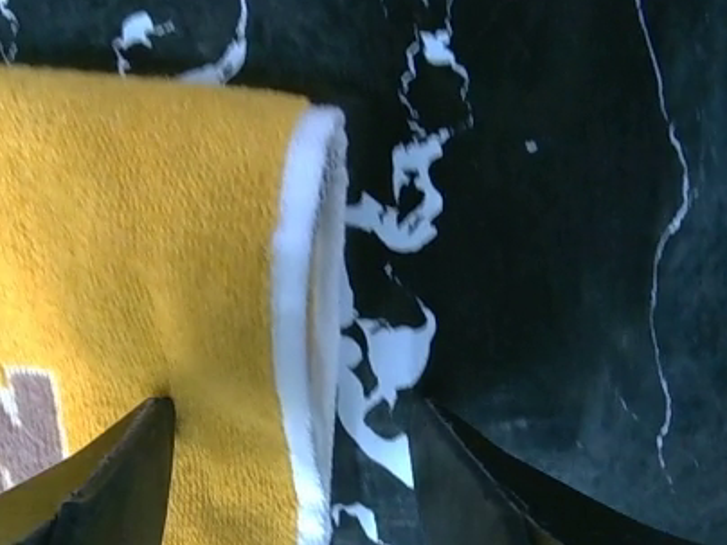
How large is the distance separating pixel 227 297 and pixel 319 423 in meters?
0.032

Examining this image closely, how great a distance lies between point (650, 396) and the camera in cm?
14.4

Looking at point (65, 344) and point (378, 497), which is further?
point (378, 497)

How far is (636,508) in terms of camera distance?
0.152m

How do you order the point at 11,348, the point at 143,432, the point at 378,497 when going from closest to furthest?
the point at 143,432, the point at 11,348, the point at 378,497

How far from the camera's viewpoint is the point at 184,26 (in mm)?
133

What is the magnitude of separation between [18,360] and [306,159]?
7.6 centimetres

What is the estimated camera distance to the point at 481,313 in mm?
143

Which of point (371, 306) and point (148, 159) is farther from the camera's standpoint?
point (371, 306)

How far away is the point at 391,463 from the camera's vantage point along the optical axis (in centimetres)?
15.7

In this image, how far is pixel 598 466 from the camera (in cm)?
15.0

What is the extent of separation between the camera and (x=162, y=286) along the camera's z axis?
129mm

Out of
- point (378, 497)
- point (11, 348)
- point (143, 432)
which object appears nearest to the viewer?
point (143, 432)

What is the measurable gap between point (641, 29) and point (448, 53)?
3.1 cm

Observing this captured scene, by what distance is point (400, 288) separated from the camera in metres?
0.144

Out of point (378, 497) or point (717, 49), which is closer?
point (717, 49)

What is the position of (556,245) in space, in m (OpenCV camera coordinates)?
(0.036, -0.005, 0.137)

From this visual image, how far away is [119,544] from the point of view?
99 millimetres

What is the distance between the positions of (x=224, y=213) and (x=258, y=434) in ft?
0.150

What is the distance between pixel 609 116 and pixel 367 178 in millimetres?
44

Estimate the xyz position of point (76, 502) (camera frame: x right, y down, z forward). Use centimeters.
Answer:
(-3.7, 2.9, 8.5)

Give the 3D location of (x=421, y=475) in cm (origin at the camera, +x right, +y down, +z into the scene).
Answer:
(1.2, 4.1, 13.9)

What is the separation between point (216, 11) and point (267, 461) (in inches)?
3.43
